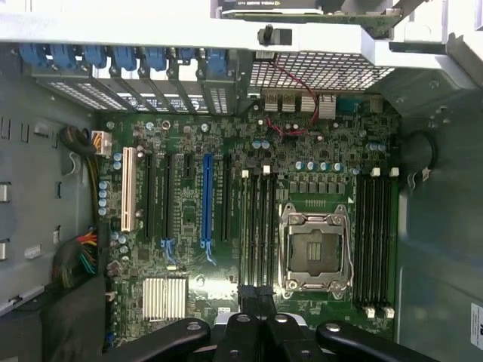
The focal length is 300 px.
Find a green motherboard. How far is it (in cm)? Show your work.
Position in the image: (207, 235)
Opposite edges: (111, 225), (396, 218)
Size in pixels = √((396 - 111)² + (225 - 218)²) = 285 px
Physical size ≈ 31.0 cm
Depth = focal length × physical size / size in pixels = 300 × 31.0 / 285 = 32.6 cm
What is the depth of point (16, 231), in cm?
21.0
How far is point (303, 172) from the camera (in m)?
0.324
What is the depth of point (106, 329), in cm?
31.4
